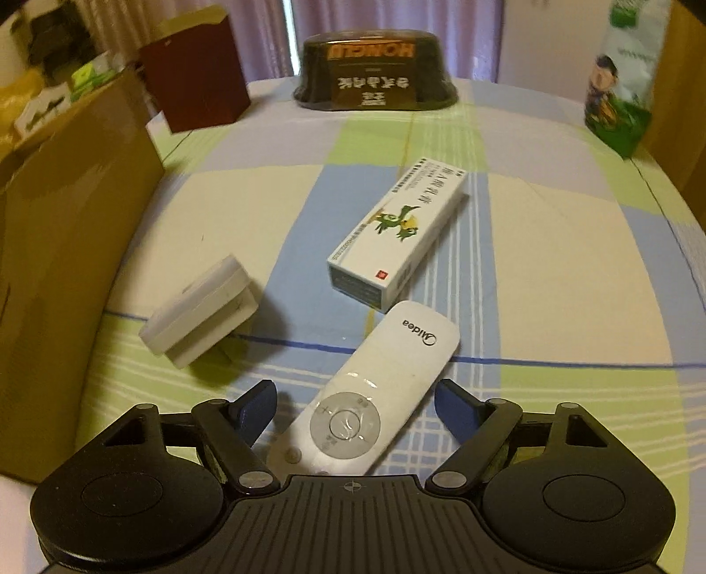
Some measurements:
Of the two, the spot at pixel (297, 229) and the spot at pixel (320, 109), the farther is the spot at pixel (320, 109).
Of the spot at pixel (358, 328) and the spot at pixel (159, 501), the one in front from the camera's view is the spot at pixel (159, 501).
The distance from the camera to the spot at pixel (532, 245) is 21.0cm.
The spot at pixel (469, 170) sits 26.0cm from the camera.
